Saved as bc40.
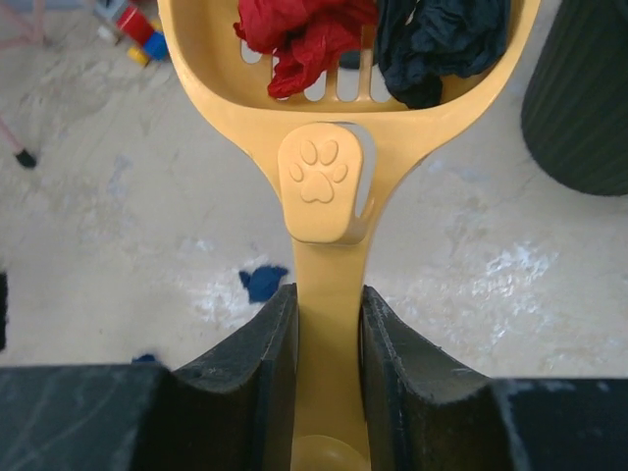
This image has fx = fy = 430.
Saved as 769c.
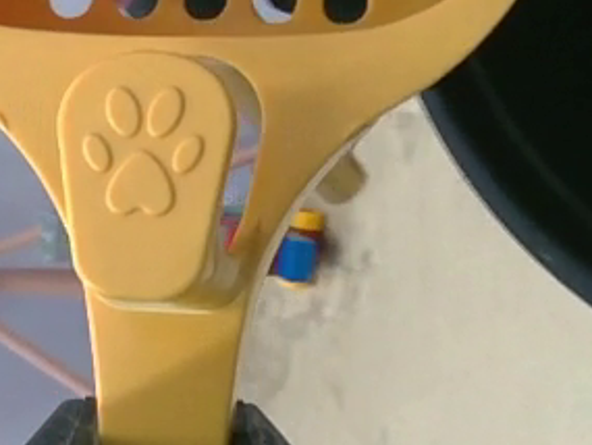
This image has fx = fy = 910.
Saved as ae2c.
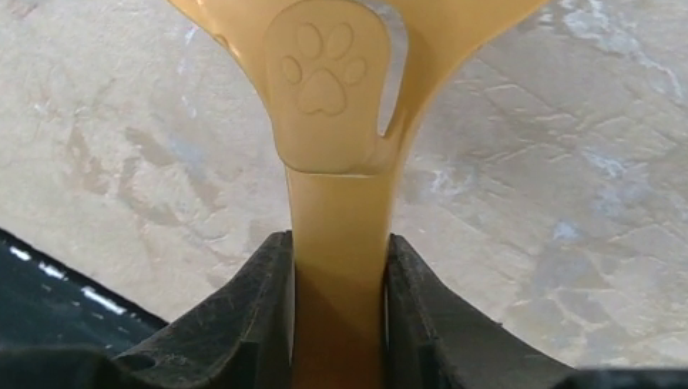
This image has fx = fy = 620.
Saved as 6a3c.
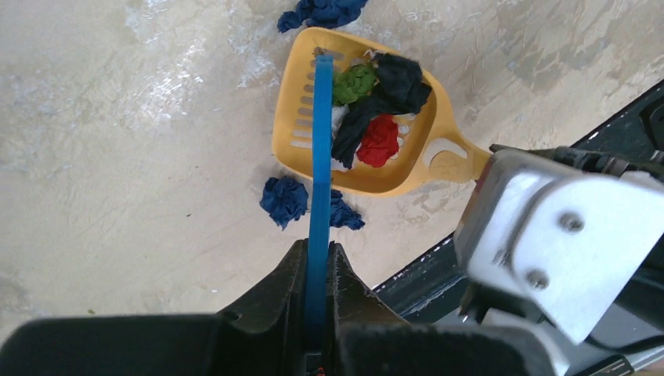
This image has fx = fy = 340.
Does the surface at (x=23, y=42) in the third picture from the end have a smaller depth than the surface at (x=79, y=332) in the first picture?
yep
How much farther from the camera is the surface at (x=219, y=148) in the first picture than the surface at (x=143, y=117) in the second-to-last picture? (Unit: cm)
36.4 centimetres
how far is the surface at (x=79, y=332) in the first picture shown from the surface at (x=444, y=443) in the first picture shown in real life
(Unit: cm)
approximately 63.5 centimetres
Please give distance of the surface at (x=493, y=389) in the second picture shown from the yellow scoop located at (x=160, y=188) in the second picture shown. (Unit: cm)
approximately 47.4 centimetres
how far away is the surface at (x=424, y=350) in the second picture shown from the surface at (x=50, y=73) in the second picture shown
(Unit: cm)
approximately 51.3 centimetres
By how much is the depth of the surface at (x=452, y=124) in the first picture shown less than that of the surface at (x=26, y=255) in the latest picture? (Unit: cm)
20.8 centimetres
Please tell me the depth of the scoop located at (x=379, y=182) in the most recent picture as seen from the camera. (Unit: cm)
approximately 25.9 centimetres
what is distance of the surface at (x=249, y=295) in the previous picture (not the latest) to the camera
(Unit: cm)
approximately 11.8 centimetres
